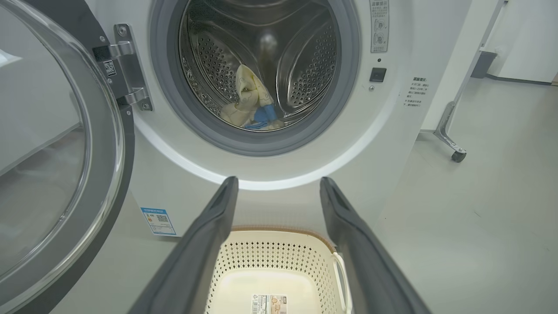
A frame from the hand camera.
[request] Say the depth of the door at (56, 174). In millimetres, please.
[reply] I'd estimate 242 mm.
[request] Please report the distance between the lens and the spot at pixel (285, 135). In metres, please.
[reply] The depth is 0.418 m.
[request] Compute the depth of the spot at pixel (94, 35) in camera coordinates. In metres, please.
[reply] It's about 0.262 m away.
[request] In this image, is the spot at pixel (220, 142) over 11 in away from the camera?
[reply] Yep.
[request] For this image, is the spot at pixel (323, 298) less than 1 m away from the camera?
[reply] Yep.
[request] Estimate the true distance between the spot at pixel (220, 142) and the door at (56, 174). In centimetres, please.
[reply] I get 24.0 cm.
